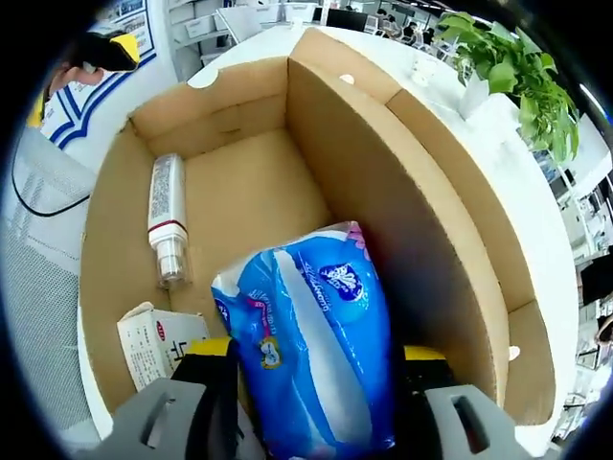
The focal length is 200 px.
**Question:** Is pixel [306, 109] located more distant from the camera compared to pixel [333, 91]? Yes or no?
**Answer:** Yes

**Question:** What's the distance from my viewpoint to pixel [370, 236]?
**Answer:** 4.5 inches

**Question:** How far is it from pixel [375, 289] over to pixel [306, 109]?
**Answer:** 5.4 inches

